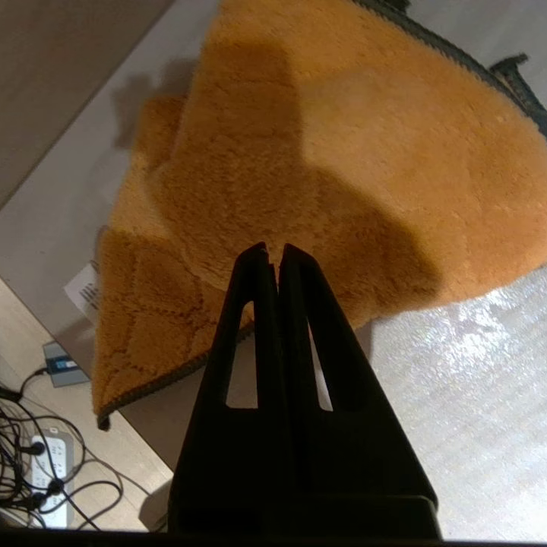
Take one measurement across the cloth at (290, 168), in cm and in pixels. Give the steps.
True size: about 18.2 cm
Edge pixels: (101, 234), (527, 87)
Apparent size = sqrt((527 - 101)^2 + (234 - 87)^2) = 451 px
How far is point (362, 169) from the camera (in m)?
0.157
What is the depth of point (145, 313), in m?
0.210
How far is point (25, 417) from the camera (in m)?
1.096
